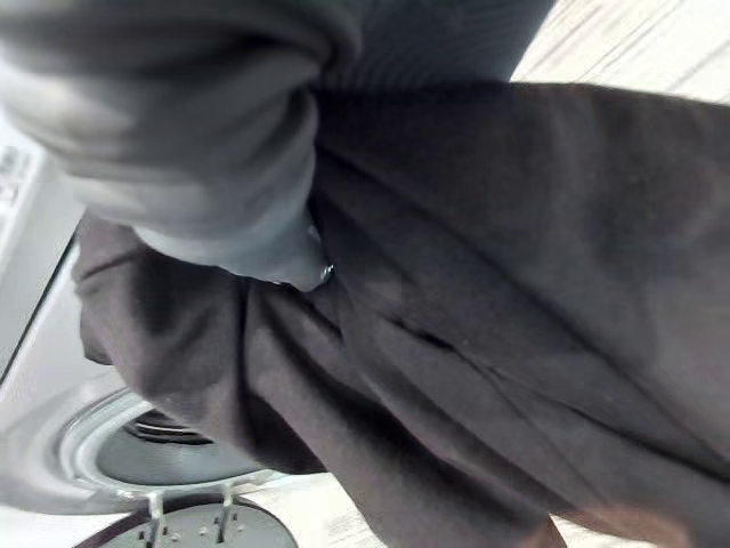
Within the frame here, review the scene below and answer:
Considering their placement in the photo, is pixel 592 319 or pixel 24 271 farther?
pixel 24 271

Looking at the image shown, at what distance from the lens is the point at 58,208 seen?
159 mm

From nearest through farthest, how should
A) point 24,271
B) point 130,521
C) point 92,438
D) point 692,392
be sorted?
point 692,392 → point 24,271 → point 92,438 → point 130,521

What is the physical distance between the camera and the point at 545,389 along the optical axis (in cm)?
9.1

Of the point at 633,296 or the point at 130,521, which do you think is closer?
the point at 633,296

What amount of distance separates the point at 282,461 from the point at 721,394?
0.406 ft

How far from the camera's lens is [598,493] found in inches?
3.45

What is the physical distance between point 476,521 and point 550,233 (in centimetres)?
8.4

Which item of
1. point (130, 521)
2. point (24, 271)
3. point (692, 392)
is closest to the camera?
point (692, 392)

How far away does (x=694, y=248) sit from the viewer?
0.09 m

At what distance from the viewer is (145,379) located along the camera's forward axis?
0.11 m

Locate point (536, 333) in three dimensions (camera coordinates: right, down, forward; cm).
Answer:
(4.8, 1.1, 9.0)

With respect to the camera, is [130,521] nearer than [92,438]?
No

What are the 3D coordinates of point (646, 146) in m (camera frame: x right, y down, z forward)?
(0.077, -0.036, 0.092)

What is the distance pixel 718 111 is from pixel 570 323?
0.07 meters

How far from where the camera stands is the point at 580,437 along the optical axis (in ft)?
0.29

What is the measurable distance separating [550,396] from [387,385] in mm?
42

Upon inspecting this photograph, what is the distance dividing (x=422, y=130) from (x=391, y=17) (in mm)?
29

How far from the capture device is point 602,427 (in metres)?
0.09

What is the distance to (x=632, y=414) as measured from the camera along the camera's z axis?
0.09m

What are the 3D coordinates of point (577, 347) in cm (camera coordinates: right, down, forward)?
(5.7, 1.4, 8.9)

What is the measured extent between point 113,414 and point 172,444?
128 mm

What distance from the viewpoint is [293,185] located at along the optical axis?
7.7 cm
